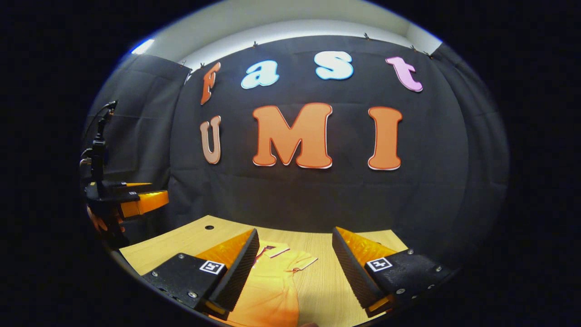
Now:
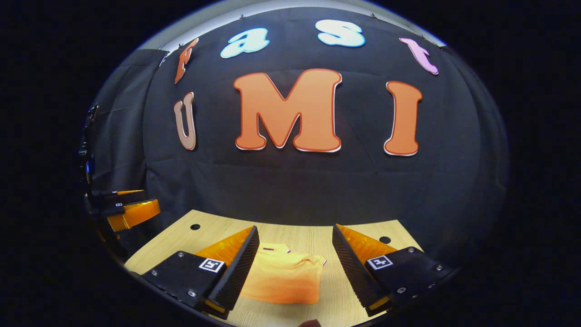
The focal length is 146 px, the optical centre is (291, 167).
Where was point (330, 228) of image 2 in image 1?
[328, 234]
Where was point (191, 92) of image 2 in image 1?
[218, 116]
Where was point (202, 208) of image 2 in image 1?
[216, 214]
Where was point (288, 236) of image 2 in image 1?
[289, 241]
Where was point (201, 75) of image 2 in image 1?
[225, 101]
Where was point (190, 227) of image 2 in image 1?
[205, 227]
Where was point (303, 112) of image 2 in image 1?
[303, 138]
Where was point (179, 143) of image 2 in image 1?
[203, 157]
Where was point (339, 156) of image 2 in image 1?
[331, 171]
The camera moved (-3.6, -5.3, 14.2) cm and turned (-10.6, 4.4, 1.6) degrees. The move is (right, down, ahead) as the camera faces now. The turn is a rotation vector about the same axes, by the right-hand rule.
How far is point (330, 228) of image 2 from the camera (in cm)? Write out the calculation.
Same point in image 1: (328, 234)
Lens distortion: too large to triangulate
Depth ≈ 57.8 cm
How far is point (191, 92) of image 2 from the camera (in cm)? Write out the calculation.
Same point in image 1: (218, 116)
Lens distortion: too large to triangulate
Depth ≈ 44.1 cm
